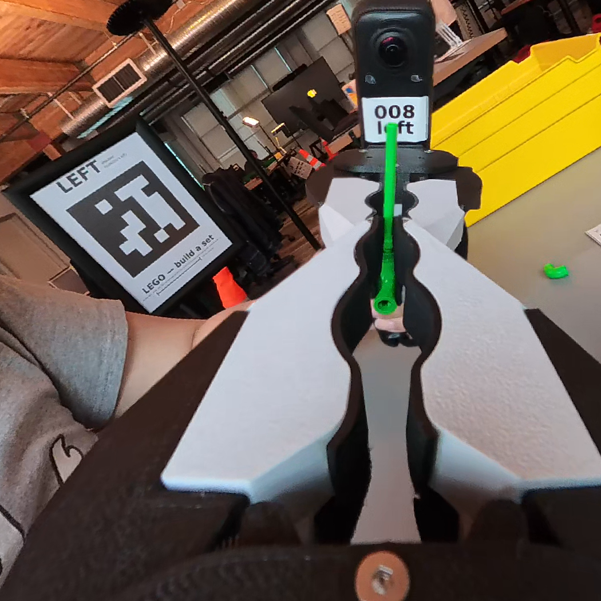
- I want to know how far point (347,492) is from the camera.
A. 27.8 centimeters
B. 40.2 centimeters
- A
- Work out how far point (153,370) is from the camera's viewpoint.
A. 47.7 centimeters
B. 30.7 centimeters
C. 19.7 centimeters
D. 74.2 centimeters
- A
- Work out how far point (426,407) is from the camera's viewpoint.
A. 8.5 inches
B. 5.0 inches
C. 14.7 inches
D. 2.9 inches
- D
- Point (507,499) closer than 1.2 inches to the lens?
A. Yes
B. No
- B
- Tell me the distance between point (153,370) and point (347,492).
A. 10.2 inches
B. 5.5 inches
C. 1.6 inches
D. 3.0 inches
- A
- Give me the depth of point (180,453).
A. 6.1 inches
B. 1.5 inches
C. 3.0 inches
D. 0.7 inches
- C
